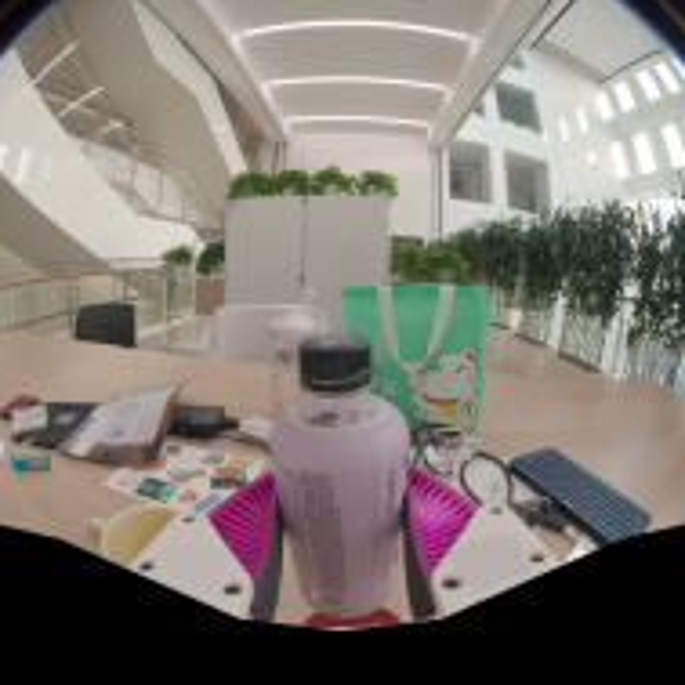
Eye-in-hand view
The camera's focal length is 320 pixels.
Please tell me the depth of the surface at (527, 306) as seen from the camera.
About 339.9cm from the camera.
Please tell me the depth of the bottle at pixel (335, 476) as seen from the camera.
About 9.5cm from the camera.
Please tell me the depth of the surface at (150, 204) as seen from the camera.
About 418.9cm from the camera.
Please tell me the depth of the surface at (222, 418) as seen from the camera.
About 52.3cm from the camera.
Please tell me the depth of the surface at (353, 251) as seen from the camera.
About 283.9cm from the camera.
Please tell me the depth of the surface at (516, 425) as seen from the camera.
About 56.1cm from the camera.
